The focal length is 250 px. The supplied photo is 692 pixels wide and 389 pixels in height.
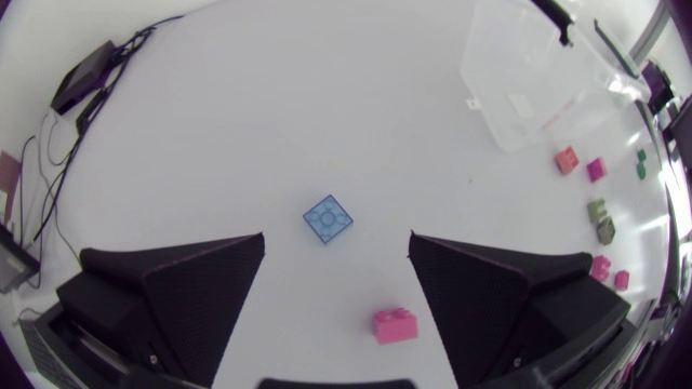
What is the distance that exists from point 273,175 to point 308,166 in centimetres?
3.7

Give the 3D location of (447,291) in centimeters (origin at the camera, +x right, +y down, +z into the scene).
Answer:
(3.9, 4.0, 7.2)

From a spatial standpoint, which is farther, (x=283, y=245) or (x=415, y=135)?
(x=415, y=135)

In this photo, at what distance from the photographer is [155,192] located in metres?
0.234

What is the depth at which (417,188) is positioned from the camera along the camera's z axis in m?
0.231

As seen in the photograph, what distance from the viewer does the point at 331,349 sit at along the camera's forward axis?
177mm

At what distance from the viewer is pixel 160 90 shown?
0.298 metres

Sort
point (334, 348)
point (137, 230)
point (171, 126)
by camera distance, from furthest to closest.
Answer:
point (171, 126) > point (137, 230) > point (334, 348)

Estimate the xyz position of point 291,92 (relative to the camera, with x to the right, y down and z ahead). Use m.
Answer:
(-0.053, -0.101, 0.279)

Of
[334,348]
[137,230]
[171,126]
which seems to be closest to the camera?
[334,348]

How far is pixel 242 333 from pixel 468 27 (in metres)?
0.558

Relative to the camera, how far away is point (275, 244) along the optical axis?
21.4 cm

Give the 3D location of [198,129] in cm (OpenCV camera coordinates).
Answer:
(-16.9, -5.8, 26.4)

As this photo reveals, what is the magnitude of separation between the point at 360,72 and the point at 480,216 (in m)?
0.220

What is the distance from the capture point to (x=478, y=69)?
244 mm

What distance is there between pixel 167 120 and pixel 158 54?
20.5 centimetres

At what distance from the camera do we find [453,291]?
0.068m

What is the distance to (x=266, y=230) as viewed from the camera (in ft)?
0.718

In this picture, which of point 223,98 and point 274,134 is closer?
point 274,134

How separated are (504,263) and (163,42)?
22.82 inches

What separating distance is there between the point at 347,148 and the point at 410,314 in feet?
0.550

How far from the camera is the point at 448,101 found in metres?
0.272
